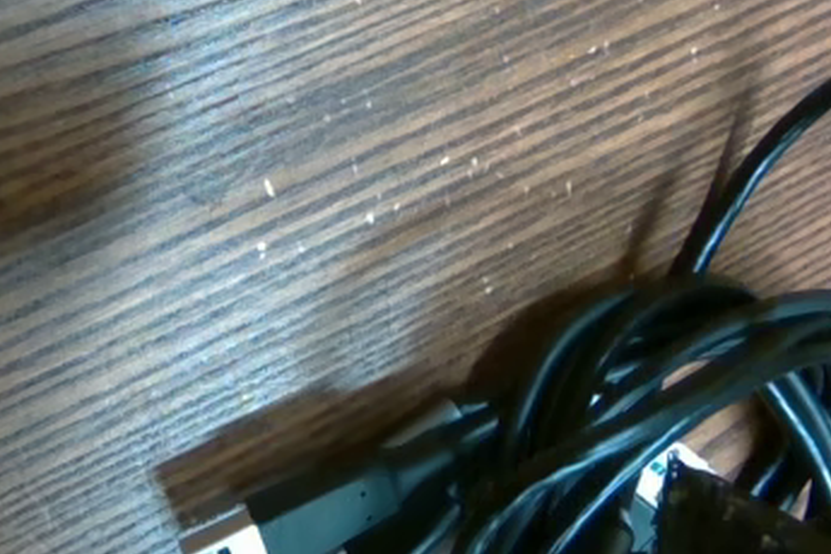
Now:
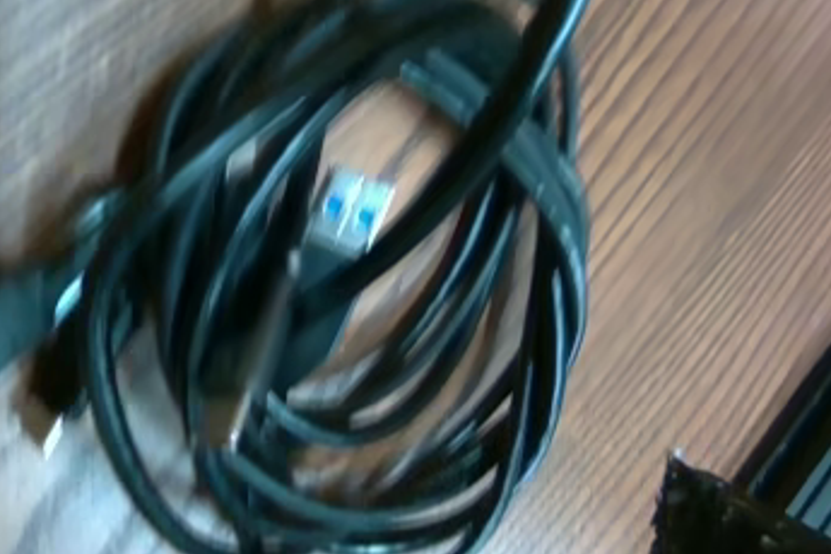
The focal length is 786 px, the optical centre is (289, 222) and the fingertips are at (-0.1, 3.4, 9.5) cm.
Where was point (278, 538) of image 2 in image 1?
out of view
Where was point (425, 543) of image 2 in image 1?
out of view
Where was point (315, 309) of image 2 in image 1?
out of view
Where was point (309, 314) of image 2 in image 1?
out of view
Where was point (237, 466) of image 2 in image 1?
out of view
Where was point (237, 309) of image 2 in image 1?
[575, 553]
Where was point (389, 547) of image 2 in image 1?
out of view
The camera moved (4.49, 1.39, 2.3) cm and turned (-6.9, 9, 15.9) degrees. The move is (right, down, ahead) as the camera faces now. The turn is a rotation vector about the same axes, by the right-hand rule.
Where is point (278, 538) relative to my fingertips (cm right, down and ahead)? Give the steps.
In image 1: out of view, so can't triangulate
Depth ≈ 15.4 cm
Right of the camera = (x - centre x) × depth / focal length = (278 - 289) × 15.4 / 786 = -0.2 cm
Down from the camera = (y - centre y) × depth / focal length = (538 - 222) × 15.4 / 786 = 6.2 cm
From the fingertips = (right, down, depth) - fingertips = (-0.2, 6.2, 15.4) - (-0.1, 3.4, 9.5) = (-0.1, 2.8, 5.9) cm
Is that point where the fingertips would close? no
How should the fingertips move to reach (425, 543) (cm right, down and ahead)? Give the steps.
In image 1: out of view, so can't triangulate
Depth ≈ 17.8 cm
Right of the camera = (x - centre x) × depth / focal length = (425 - 289) × 17.8 / 786 = 3.1 cm
Down from the camera = (y - centre y) × depth / focal length = (543 - 222) × 17.8 / 786 = 7.3 cm
From the fingertips = (right, down, depth) - fingertips = (3.1, 7.3, 17.8) - (-0.1, 3.4, 9.5) = (3.2, 3.9, 8.3) cm
Is that point where the fingertips would close? no
